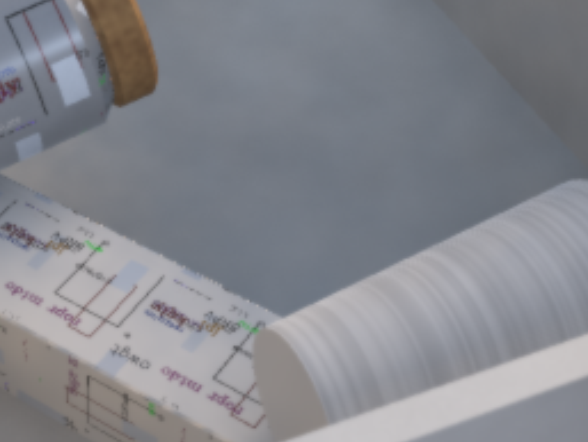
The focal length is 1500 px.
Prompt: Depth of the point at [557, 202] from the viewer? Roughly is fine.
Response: 41 centimeters

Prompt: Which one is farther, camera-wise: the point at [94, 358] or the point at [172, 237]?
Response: the point at [172, 237]

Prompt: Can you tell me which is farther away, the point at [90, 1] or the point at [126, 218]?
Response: the point at [126, 218]

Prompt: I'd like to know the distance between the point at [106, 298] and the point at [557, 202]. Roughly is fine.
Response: 13 centimeters

